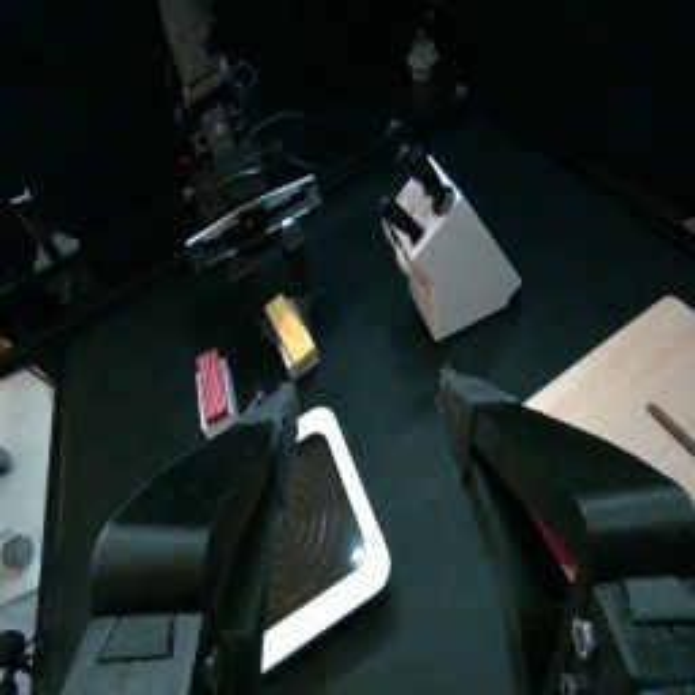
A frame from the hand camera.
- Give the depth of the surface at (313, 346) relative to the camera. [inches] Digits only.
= 19
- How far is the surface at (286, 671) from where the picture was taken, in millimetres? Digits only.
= 322
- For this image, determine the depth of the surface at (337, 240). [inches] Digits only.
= 25
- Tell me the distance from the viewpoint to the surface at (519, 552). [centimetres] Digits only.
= 11
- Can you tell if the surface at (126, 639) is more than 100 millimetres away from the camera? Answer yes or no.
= No.
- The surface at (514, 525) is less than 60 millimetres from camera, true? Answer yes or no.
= No.
